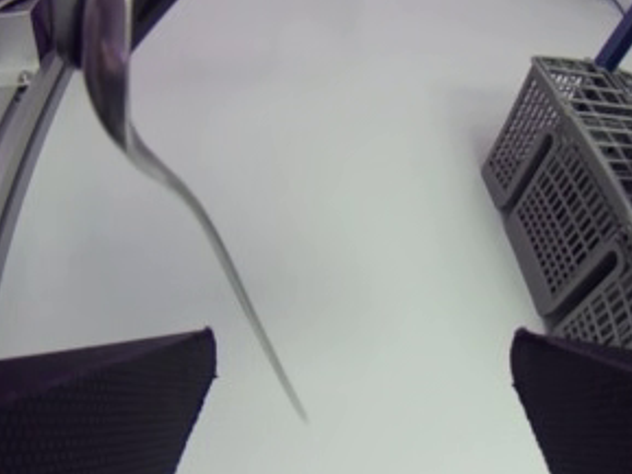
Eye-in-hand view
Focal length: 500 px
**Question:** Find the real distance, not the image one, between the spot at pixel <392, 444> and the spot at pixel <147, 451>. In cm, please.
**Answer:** 22 centimetres

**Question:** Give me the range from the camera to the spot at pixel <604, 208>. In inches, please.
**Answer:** 10 inches

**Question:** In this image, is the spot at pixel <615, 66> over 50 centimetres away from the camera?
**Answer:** no

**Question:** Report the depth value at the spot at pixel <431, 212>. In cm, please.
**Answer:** 37 centimetres

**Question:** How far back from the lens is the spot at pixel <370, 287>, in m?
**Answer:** 0.33 metres

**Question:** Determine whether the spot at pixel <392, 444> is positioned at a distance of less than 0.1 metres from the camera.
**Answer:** no

